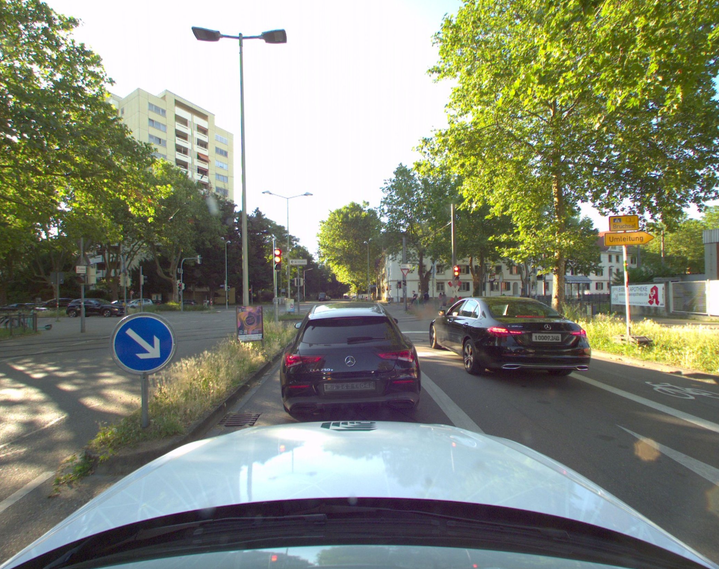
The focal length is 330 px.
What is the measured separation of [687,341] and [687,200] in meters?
10.8

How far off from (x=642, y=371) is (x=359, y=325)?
6.19 meters

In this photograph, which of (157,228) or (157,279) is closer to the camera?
(157,228)

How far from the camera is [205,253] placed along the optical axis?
5262 centimetres

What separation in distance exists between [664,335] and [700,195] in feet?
32.8

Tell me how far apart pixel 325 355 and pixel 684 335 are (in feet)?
35.8

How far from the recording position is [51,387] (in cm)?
590

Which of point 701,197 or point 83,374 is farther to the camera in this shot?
point 701,197

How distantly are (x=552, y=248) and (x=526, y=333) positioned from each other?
38.0 feet

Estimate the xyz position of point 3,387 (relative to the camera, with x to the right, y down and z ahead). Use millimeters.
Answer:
(-6713, 1908, 5896)

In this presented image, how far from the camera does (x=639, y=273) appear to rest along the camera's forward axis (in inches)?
1025

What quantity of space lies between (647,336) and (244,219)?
38.3 ft

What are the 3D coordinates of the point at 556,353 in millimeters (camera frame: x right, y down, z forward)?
(3069, 1067, 5388)

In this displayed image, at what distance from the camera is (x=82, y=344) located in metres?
11.5

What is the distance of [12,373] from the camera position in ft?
23.0

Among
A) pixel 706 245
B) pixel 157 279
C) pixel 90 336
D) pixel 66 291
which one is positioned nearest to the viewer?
pixel 90 336

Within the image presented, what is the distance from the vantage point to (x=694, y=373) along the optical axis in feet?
21.0

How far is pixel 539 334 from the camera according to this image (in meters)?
5.49

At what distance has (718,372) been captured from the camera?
244 inches

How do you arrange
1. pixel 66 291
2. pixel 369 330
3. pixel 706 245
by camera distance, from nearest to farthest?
pixel 369 330 < pixel 706 245 < pixel 66 291

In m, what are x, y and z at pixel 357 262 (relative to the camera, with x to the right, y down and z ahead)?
(-0.57, -4.02, 62.13)

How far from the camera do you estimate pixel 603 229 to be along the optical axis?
9.12 meters

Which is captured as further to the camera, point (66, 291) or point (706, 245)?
point (66, 291)
